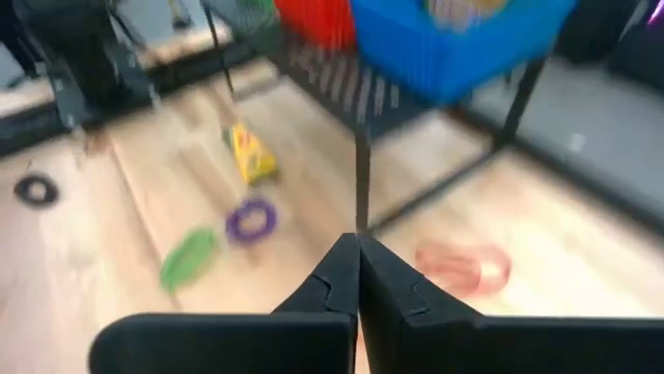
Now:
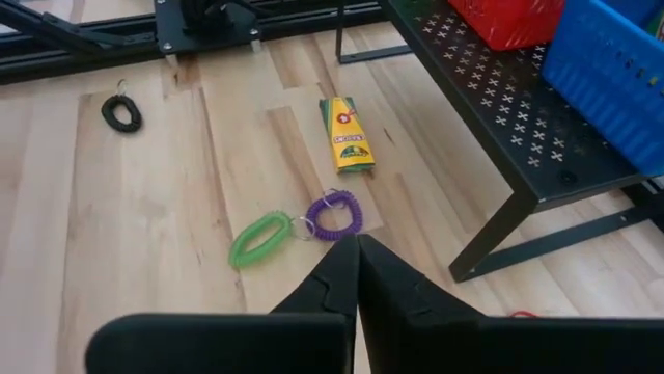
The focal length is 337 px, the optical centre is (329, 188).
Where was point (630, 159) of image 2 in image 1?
[426, 94]
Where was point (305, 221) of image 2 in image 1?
[227, 232]
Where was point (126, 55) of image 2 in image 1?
[32, 139]
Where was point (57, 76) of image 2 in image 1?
out of view
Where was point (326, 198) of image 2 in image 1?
[242, 207]
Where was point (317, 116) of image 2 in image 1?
[222, 144]
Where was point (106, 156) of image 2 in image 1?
[25, 230]
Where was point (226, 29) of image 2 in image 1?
[125, 95]
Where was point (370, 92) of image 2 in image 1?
[266, 115]
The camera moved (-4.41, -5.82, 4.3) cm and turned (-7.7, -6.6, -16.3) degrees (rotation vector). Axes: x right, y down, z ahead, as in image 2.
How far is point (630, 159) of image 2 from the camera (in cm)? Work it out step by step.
Match in image 1: (426, 94)
Lens distortion: small
Corrected for the turn = (426, 94) rotated by (7.7, 6.6, 16.3) degrees = (506, 78)
Disparity in x = 506 − 630 = -124 px
Pixels from centre = 506 − 329 = 177 px
Depth = (focal length × move right − pixels from centre × move ahead) ÷ disparity = (337 × (-4.41) − 177 × 4.3) ÷ (-124) = (-1486.17 − 761.1) ÷ (-124) = -2247.27 ÷ (-124) = 18.1 cm
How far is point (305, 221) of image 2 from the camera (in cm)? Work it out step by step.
Match in image 1: (227, 232)
Lens distortion: small
Corrected for the turn = (227, 232) rotated by (7.7, 6.6, 16.3) degrees = (266, 162)
Disparity in y = 162 − 221 = -59 px
Pixels from centre = 162 − 188 = -26 px
Depth = (focal length × move down − pixels from centre × move ahead) ÷ disparity = (337 × (-5.82) − (-26) × 4.3) ÷ (-59) = (-1961.34 − (-111.8)) ÷ (-59) = -1849.54 ÷ (-59) = 31.3 cm
